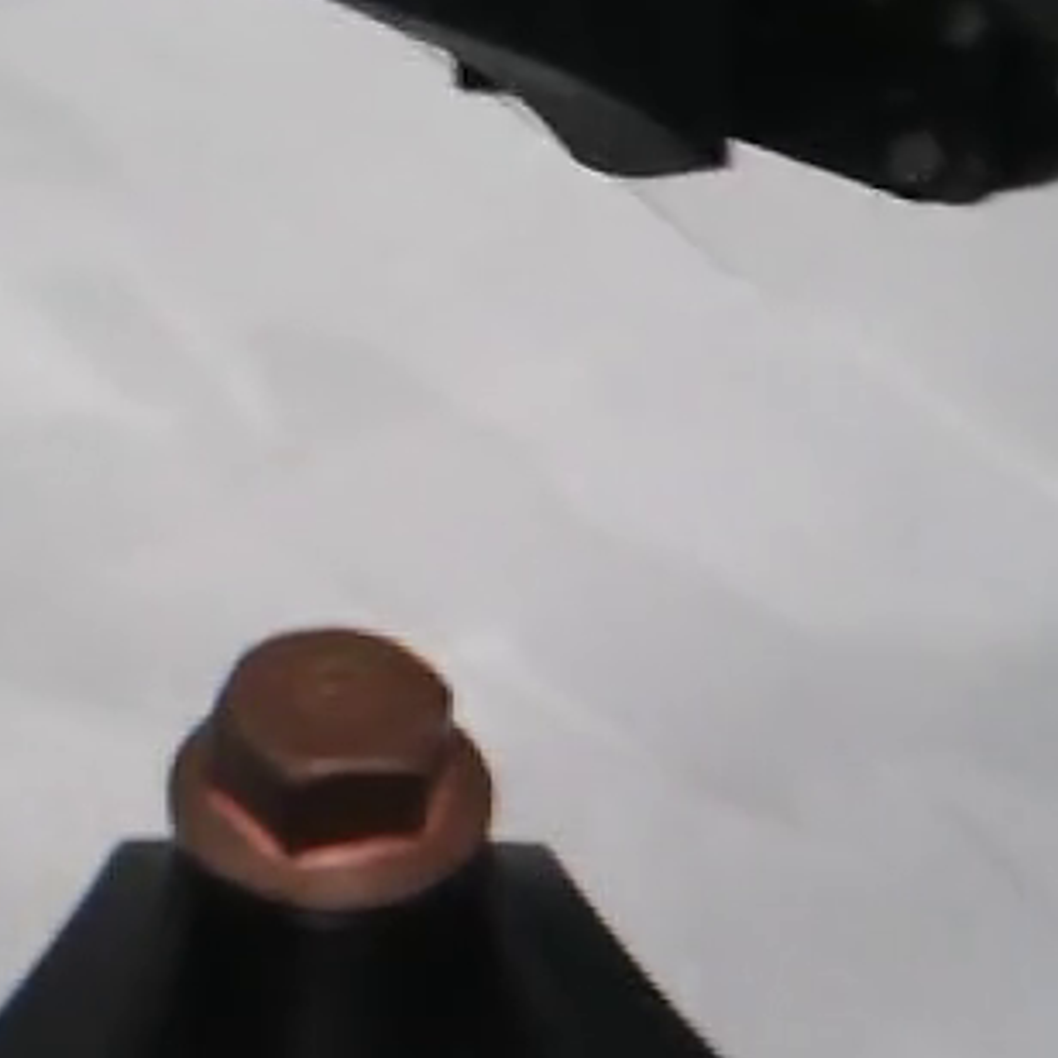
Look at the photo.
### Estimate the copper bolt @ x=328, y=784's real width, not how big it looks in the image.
1.7 cm

